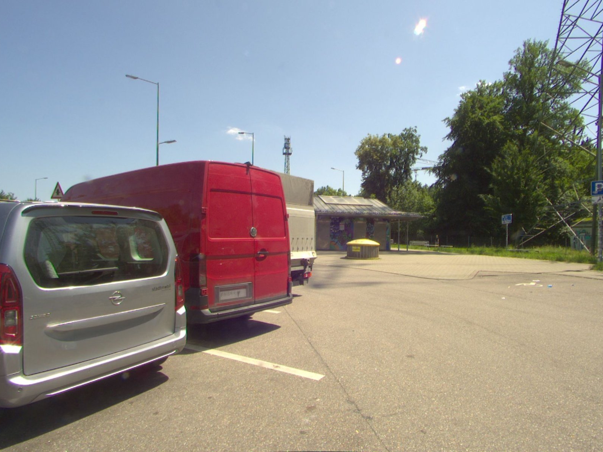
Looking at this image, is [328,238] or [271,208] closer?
[271,208]

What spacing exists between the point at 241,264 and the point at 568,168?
5457cm

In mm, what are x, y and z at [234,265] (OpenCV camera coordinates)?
(-946, 539, 5242)

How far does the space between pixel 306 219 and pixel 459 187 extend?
150 feet

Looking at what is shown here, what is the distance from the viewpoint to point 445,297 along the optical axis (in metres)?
9.06

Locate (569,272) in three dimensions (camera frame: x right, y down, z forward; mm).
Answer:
(10744, 1804, 14425)

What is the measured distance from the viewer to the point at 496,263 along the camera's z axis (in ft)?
61.2

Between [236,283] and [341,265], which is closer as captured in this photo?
[236,283]

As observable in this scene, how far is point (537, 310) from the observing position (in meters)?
7.20

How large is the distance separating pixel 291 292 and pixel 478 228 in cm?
4931

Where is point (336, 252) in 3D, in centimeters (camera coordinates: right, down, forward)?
(246, 180, 2572)

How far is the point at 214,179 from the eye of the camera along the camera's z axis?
16.8ft

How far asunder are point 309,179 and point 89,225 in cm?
661

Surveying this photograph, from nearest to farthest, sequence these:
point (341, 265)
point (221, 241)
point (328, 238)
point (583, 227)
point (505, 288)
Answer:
1. point (221, 241)
2. point (505, 288)
3. point (341, 265)
4. point (328, 238)
5. point (583, 227)

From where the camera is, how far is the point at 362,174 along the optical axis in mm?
67973

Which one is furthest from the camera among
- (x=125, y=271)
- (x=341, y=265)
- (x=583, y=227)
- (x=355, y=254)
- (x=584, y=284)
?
(x=583, y=227)

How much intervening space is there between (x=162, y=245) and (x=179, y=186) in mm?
1565

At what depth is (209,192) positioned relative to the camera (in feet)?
16.6

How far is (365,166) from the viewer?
6449 centimetres

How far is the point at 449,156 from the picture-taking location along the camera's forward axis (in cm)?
5181

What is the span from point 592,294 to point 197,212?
1000 centimetres

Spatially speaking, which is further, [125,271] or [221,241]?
[221,241]

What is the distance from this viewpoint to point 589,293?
9421mm
